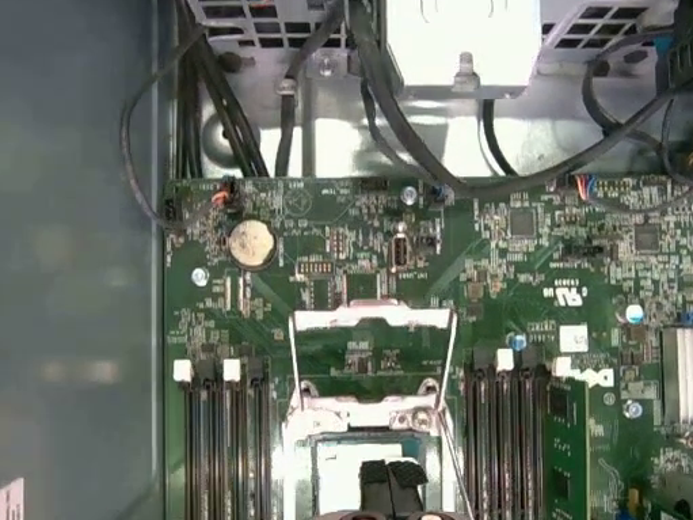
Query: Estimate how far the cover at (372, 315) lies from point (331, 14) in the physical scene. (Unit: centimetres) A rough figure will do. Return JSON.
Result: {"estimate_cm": 13}
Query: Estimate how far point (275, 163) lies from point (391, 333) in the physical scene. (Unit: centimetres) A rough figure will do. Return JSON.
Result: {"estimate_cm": 10}
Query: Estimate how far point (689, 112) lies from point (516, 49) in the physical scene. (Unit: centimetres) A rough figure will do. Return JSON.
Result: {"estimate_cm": 15}
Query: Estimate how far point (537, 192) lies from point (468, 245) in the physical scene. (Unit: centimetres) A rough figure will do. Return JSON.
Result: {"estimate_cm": 4}
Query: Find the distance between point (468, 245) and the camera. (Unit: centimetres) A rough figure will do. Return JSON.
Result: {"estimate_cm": 24}
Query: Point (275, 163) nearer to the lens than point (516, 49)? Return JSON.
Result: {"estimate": false}
